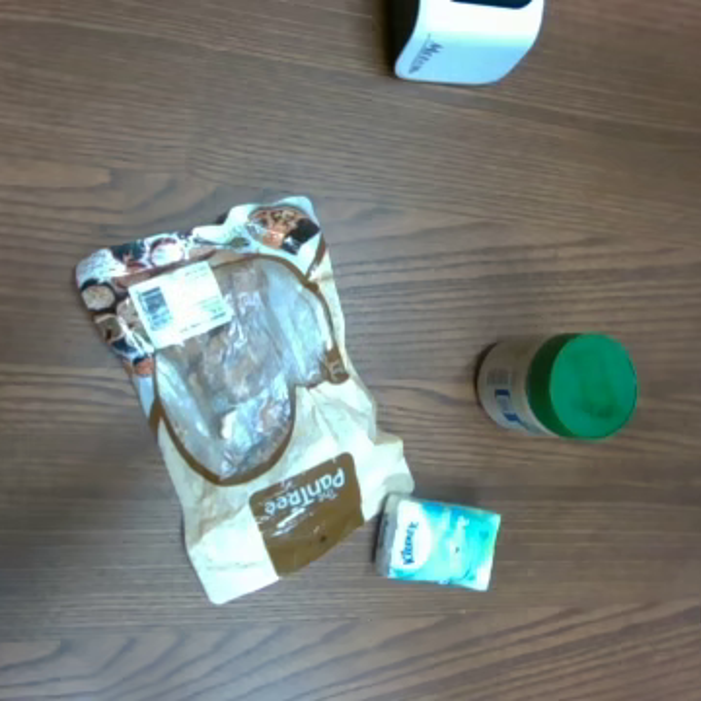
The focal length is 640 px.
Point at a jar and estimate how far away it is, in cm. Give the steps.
Position in the image: (557, 380)
Endpoints: (478, 386), (637, 386)
Size in the image = 637 - 478 = 159 px
Actual size ~ 10.0 cm
Depth = focal length * actual size / size in the image = 640 * 10.0 / 159 = 40.3 cm
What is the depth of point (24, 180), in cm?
37.3
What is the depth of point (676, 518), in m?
0.502
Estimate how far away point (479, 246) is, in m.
0.459
